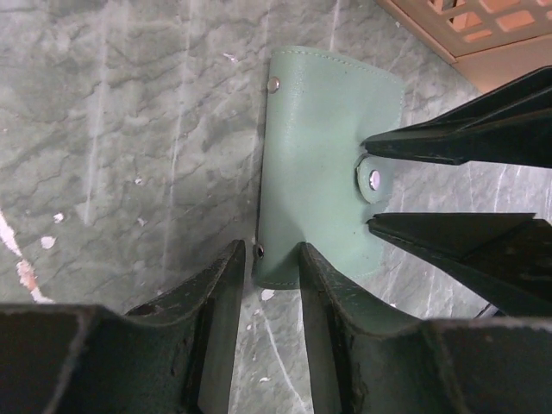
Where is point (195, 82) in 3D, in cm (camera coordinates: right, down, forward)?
(-3.2, -5.0, 13.3)

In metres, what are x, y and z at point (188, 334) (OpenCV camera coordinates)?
(-0.017, 0.025, 0.068)

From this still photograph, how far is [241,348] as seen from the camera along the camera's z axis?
0.533 feet

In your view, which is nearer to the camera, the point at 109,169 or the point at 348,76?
the point at 109,169

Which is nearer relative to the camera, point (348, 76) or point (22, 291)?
point (22, 291)

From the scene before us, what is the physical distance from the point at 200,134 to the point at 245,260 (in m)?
0.060

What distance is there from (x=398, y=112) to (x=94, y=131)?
0.148 meters

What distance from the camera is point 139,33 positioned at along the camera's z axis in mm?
120

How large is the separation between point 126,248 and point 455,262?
0.414 feet

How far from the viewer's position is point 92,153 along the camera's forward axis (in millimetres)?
116

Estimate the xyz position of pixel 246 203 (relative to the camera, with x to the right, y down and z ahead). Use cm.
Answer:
(-1.3, -0.2, 15.4)

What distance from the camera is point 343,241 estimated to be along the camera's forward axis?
16.7 cm

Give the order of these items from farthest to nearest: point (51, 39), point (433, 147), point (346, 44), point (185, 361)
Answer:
point (346, 44), point (433, 147), point (51, 39), point (185, 361)

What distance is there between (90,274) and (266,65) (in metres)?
0.112

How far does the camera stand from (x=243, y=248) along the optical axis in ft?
0.475

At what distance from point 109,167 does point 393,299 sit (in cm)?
19.4

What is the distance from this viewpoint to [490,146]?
11.0 cm

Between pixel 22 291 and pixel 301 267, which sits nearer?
pixel 22 291

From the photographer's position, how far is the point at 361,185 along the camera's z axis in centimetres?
16.1

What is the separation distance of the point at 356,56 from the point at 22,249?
17.5 cm

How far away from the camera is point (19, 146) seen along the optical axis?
4.11 inches

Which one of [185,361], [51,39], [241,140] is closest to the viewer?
[185,361]

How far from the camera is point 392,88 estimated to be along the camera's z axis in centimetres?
17.6
